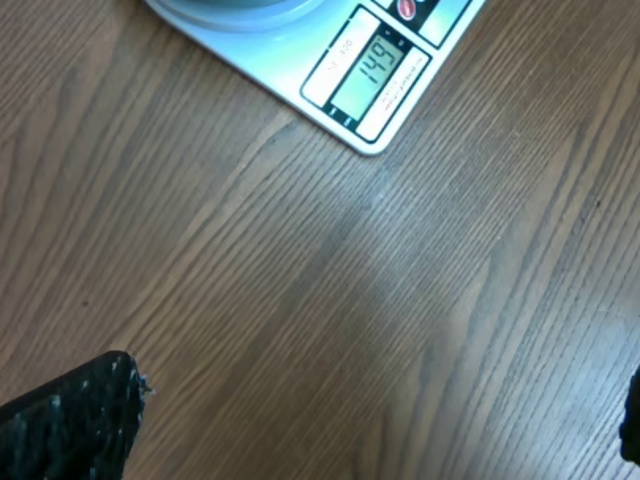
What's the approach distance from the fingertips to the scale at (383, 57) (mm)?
That'd be 250 millimeters.
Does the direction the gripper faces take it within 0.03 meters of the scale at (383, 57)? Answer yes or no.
Yes
